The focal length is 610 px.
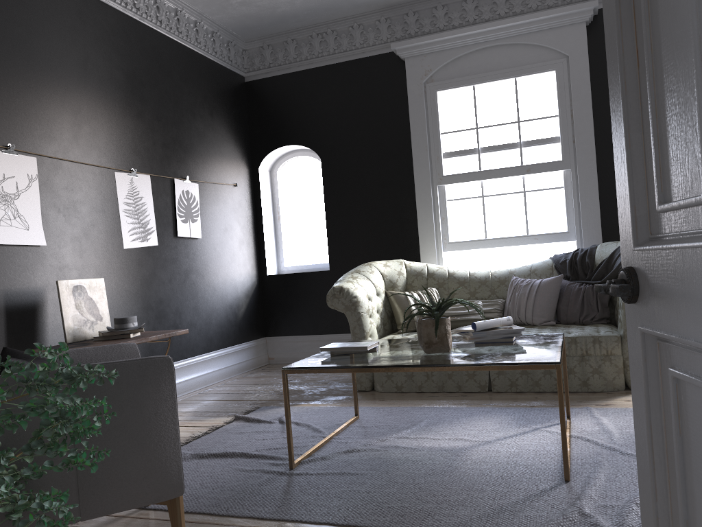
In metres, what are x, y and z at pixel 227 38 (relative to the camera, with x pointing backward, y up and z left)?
(-6.97, 2.71, 1.41)

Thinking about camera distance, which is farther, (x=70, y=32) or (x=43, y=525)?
(x=70, y=32)

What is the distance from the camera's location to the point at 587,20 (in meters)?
5.96

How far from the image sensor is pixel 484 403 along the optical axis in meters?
4.53

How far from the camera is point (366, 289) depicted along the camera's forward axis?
5544 millimetres

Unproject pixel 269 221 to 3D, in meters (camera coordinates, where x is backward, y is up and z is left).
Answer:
(-7.60, 0.68, 1.02)

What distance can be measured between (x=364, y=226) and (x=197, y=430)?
11.0 feet

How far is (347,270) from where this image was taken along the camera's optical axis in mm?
7078

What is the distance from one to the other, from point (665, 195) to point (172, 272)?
524 cm

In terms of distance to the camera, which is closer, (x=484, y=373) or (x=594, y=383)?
(x=594, y=383)

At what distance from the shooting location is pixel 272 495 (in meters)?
2.96

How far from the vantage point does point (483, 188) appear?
648 centimetres

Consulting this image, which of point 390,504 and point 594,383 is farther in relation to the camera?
point 594,383

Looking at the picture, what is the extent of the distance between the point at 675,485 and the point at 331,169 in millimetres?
6196

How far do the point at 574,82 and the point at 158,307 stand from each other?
459 cm

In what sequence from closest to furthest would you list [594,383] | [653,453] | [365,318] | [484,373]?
[653,453]
[594,383]
[484,373]
[365,318]

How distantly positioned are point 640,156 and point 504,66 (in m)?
5.52

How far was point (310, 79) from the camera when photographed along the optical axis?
7149mm

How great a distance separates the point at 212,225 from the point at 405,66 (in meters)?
2.71

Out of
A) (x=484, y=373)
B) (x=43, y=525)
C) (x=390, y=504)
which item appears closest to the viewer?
(x=43, y=525)

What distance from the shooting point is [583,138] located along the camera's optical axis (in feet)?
19.8

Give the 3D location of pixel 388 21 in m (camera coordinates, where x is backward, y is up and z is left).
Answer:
(-6.74, 2.81, -0.41)

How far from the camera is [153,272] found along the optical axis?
18.3 feet
